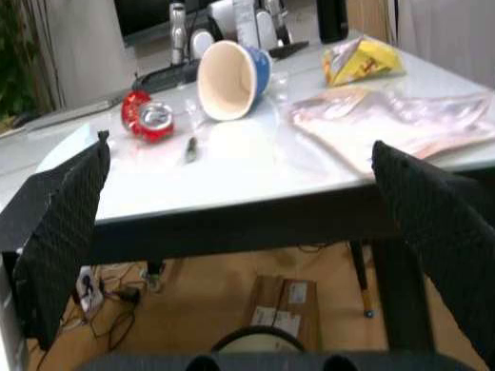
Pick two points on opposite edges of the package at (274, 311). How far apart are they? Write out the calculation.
Actual span ≈ 21.9 cm
Opposite edges: (247, 308), (318, 317)
Span in pixels = √((318 - 247)² + (317 - 308)²) = 72 px
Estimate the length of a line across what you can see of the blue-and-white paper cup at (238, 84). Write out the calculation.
Actual span ≈ 9.9 cm
Opposite edges: (198, 73), (263, 91)
Span in pixels = √((263 - 198)² + (91 - 73)²) = 67 px
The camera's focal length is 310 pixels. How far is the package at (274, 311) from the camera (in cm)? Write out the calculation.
Depth = focal length × actual span / span in pixels = 310 × 21.9 / 72 = 94.3 cm
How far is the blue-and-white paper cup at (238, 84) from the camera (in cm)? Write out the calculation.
Depth = focal length × actual span / span in pixels = 310 × 9.9 / 67 = 45.8 cm
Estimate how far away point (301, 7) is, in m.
2.288
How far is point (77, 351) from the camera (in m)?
1.332
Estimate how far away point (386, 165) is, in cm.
11.5
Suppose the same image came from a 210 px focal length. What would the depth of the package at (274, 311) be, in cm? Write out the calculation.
Depth = focal length × actual span / span in pixels = 210 × 21.9 / 72 = 63.9 cm
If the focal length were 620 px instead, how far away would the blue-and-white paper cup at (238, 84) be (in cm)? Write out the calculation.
Depth = focal length × actual span / span in pixels = 620 × 9.9 / 67 = 91.6 cm
